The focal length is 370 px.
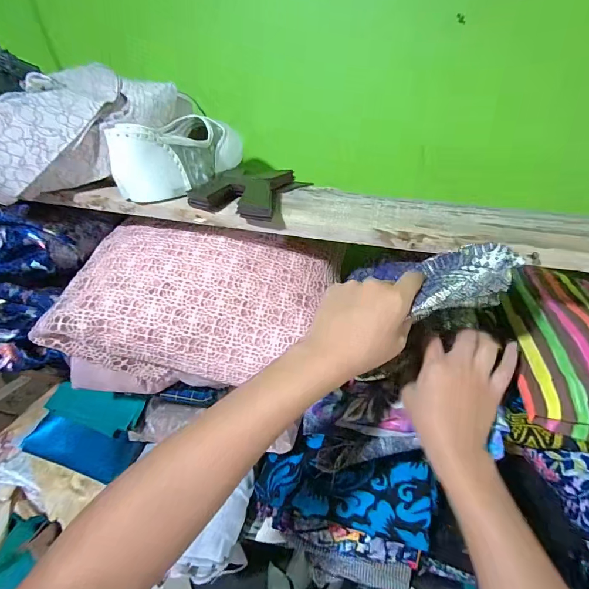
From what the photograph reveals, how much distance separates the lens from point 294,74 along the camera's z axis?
28.43 inches

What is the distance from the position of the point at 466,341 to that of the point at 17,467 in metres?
0.658

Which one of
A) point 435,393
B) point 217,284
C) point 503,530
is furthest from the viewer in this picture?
point 217,284

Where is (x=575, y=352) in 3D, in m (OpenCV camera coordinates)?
(0.285, 0.058, 0.375)

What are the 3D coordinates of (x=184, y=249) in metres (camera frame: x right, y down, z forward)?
(-0.125, -0.053, 0.420)

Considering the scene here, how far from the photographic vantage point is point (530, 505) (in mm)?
536

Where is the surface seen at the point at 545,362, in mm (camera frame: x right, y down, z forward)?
(255, 69, 375)

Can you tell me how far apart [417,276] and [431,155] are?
0.577m

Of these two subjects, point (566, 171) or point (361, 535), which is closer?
point (361, 535)

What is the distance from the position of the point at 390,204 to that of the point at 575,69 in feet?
1.644

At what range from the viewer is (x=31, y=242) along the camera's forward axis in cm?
42.9

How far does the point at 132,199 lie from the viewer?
0.404 metres

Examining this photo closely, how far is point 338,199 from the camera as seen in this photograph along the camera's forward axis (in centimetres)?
46.2

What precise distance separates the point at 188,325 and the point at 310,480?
26.8cm

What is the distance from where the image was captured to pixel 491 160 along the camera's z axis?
74.0cm

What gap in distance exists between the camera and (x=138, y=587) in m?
0.224

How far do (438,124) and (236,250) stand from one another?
59.5 cm

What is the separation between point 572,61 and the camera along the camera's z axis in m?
0.628

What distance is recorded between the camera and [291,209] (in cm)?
41.2

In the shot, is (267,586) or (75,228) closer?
(75,228)

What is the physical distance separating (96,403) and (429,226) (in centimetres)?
51.0

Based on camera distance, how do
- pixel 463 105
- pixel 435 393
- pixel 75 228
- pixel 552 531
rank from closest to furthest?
1. pixel 435 393
2. pixel 75 228
3. pixel 552 531
4. pixel 463 105
